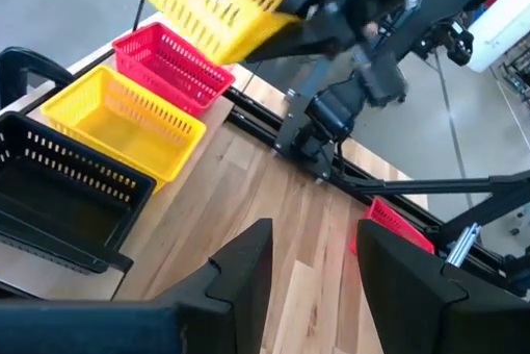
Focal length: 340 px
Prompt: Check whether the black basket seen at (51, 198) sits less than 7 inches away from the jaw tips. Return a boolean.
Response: false

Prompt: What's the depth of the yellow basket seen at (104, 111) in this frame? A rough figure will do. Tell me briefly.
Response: 18 inches from the camera.

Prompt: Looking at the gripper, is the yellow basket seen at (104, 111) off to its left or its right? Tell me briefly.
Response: Left.

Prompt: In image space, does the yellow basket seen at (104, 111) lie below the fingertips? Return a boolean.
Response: False.

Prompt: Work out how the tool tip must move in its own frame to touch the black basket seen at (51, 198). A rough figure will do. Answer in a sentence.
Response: It's 10 inches left, 3 inches down and 9 inches forward in the gripper's frame.

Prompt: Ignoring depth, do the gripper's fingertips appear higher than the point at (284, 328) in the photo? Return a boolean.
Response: True.

